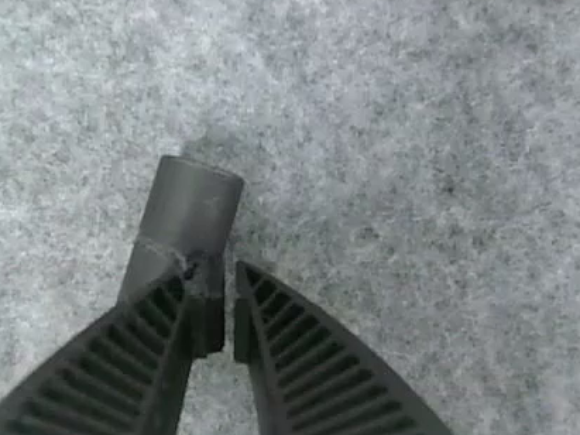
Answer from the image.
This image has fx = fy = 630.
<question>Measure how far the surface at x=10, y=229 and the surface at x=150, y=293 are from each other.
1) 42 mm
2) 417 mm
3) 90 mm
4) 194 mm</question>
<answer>1</answer>
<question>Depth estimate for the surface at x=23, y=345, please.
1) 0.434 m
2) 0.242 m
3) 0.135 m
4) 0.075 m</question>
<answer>3</answer>
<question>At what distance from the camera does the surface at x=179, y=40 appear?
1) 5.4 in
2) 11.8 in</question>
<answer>1</answer>
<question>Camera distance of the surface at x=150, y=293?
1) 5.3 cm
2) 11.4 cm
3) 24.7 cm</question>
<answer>2</answer>
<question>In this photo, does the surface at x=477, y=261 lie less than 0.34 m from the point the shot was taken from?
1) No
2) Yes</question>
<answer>2</answer>
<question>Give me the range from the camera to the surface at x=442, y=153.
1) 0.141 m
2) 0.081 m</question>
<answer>1</answer>
